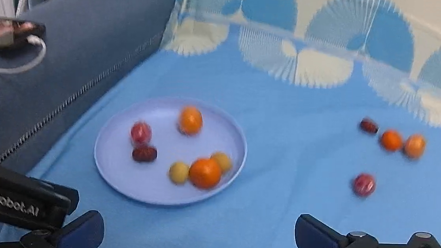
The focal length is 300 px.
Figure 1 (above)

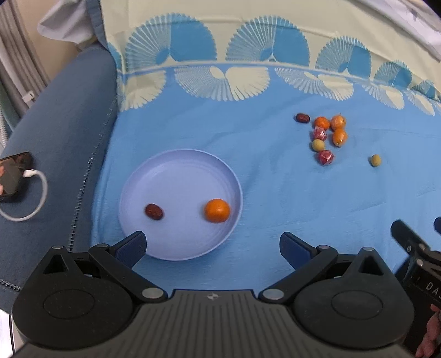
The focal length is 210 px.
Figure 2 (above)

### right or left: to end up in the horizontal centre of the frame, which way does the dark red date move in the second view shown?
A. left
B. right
B

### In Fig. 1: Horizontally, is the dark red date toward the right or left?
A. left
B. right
A

